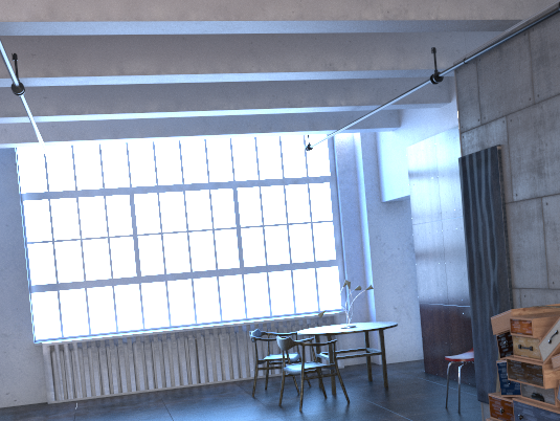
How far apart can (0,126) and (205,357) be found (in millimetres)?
4304

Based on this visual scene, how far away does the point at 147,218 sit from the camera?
46.4 ft

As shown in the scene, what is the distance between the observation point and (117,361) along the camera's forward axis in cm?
1358

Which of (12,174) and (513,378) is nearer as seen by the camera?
(513,378)

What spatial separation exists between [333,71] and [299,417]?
3.75 m

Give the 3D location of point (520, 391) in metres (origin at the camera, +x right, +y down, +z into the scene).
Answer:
(1.55, 1.16, 5.81)

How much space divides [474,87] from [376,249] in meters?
6.51

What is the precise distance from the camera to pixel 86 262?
13.9m

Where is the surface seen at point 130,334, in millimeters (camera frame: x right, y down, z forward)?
(-2143, 1797, 13622)

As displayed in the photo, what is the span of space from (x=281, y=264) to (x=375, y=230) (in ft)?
5.08

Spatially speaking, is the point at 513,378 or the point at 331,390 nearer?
the point at 513,378

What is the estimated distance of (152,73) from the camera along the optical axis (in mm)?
8601

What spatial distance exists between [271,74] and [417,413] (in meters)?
3.76

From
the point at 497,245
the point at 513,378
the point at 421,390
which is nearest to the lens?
the point at 513,378

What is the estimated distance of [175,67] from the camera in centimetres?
864

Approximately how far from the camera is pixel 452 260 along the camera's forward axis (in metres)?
11.4

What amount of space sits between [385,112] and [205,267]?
11.8 ft

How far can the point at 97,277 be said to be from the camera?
13.9 meters

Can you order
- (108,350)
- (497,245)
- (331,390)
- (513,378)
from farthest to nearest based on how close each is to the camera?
(108,350) > (331,390) > (497,245) > (513,378)

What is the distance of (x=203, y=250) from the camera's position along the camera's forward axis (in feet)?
46.7

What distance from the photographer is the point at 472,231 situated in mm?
8072

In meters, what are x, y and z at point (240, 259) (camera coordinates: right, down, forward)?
(-0.60, 0.75, 14.33)

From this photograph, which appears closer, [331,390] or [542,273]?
[542,273]
